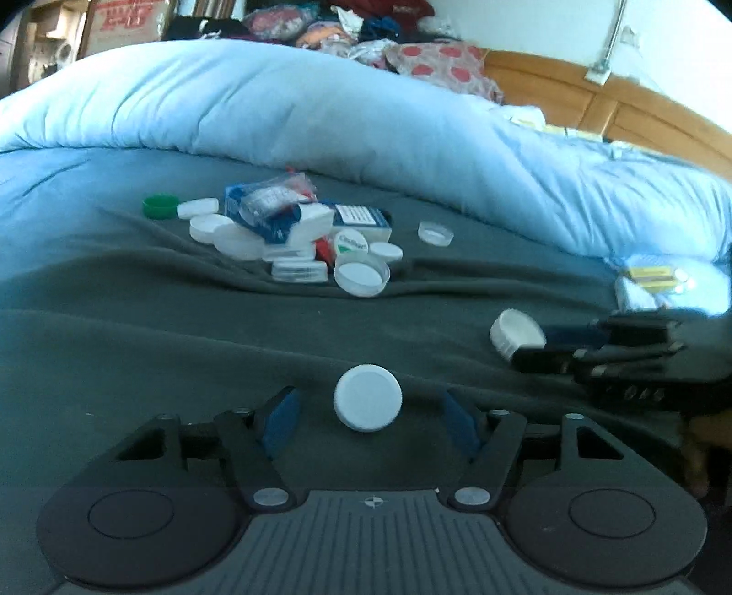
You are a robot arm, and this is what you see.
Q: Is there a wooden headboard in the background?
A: Yes, there is.
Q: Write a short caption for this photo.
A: Robot grippers and small caps on a bed
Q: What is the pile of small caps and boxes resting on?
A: A dark bedsheet or blanket.
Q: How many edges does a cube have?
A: A cube has twelve edges.
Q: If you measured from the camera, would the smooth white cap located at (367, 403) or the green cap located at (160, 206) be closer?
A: The smooth white cap
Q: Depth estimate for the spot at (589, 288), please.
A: 0.396 m
